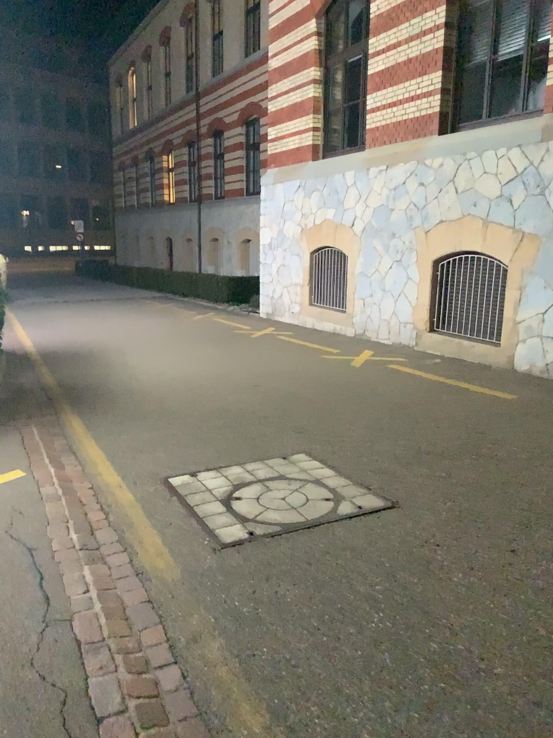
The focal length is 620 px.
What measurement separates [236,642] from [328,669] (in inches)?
14.7

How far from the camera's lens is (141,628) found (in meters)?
2.44

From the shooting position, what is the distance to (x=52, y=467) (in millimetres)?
4219

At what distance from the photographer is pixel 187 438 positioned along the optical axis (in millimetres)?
4773

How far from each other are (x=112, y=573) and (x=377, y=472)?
1.90m

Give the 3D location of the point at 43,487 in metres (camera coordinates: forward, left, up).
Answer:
(3.85, 1.45, -0.79)

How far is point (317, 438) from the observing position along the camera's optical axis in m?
4.75

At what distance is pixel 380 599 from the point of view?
2.65m

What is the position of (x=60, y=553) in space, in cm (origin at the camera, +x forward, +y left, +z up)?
(301, 105, -94)

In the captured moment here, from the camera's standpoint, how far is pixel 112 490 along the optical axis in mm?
3871

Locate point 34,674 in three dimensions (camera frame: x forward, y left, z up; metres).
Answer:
(2.18, 0.85, -1.11)

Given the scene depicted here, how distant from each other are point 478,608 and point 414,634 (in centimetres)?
34

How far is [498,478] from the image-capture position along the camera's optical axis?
3.97 metres

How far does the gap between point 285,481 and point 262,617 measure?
4.69 feet

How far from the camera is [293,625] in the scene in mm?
2480

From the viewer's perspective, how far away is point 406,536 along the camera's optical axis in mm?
3207

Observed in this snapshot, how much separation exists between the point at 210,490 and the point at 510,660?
6.65 ft
